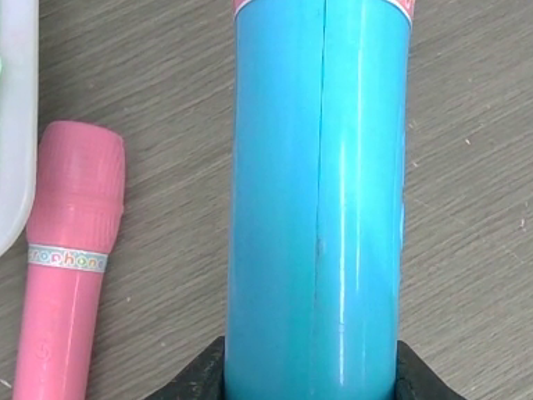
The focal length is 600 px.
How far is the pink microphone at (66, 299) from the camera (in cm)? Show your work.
True size: about 3.2 cm
Endpoints: (26, 293), (97, 304)
Size in pixels = sqrt((97 - 26)^2 + (304 - 293)^2) = 72 px
Distance = focal length * true size / size in pixels = 600 * 3.2 / 72 = 26.7 cm
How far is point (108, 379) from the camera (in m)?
0.314
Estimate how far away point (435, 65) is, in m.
0.345
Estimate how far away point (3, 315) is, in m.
0.310
